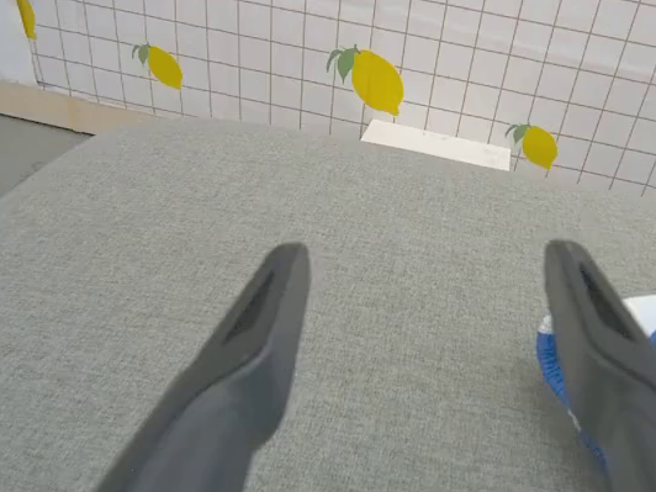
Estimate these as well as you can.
[INFO] d(the surface at [146, 80], the surface at [539, 234]): 82.8 cm
[INFO] point-to-point distance the surface at [451, 70]–the surface at [5, 445]: 75.3 cm
[INFO] the surface at [146, 80] compared to the surface at [5, 445], nearer: the surface at [5, 445]
[INFO] the surface at [411, 250] depth (from camera): 30.0 cm
[INFO] range to the surface at [539, 234]: 31.8 cm
[INFO] the surface at [317, 339] ↔ the surface at [411, 250] distance: 7.6 cm
[INFO] farther item, the surface at [451, 70] vs the surface at [529, 334]: the surface at [451, 70]
